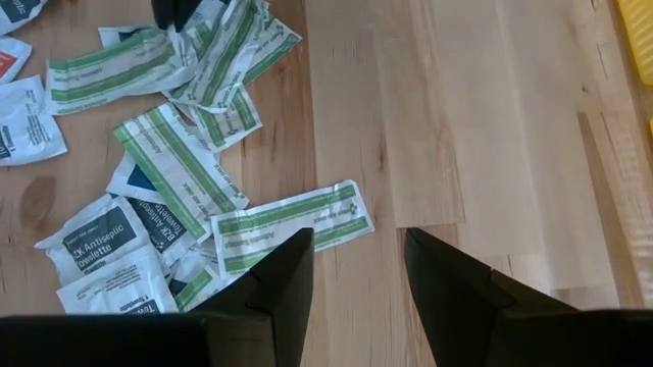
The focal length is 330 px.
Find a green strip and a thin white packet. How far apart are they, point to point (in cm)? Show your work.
Green strip: pixel (235, 224), depth: about 18.3 cm
Thin white packet: pixel (33, 143), depth: about 18.3 cm
Difference in the image plane: about 12.2 cm
Depth difference = 18.3 - 18.3 = 0.0 cm
Distance = sqrt(difference in the image plane^2 + depth difference^2) = sqrt(12.2^2 + 0.0^2) = 12.2 cm
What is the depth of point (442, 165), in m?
0.206
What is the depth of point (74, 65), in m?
0.194
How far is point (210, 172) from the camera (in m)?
0.188
